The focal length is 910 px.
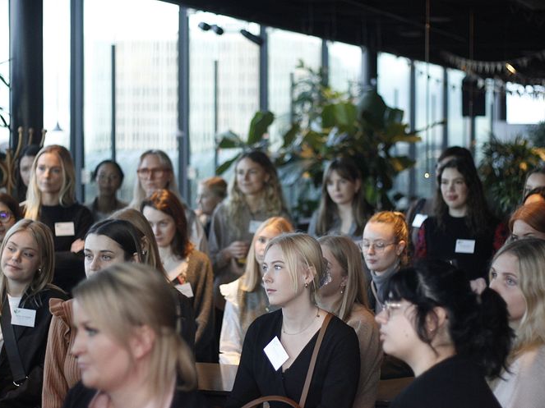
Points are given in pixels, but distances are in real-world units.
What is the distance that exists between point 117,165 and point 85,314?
471cm

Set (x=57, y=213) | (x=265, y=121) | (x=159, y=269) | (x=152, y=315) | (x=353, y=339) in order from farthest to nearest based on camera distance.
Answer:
(x=265, y=121) → (x=57, y=213) → (x=159, y=269) → (x=353, y=339) → (x=152, y=315)

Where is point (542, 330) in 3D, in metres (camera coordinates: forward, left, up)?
(3.25, -0.97, -0.45)

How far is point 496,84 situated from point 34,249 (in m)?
9.44

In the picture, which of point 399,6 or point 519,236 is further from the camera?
point 399,6

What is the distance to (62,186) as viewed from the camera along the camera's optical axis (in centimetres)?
591

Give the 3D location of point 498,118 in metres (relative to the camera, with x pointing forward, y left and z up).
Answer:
(18.14, -4.50, 1.70)

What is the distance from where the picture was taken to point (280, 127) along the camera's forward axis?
12.3 meters

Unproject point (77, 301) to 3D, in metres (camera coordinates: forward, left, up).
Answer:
(2.34, 0.50, -0.25)

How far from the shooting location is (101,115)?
9.33 m

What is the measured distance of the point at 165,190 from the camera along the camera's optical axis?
5.87 m

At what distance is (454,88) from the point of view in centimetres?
1137

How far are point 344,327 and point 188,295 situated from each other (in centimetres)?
178

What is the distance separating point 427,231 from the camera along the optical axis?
20.3 ft

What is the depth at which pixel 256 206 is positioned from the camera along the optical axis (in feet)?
22.2

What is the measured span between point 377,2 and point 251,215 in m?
4.96

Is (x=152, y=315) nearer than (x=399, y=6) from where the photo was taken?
Yes

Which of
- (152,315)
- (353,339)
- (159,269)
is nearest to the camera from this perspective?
(152,315)

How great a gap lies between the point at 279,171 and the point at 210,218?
7.39ft

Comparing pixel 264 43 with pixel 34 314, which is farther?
pixel 264 43

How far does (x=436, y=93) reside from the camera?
19.5m

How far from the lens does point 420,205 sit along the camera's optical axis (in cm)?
666

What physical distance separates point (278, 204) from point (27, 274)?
265 centimetres
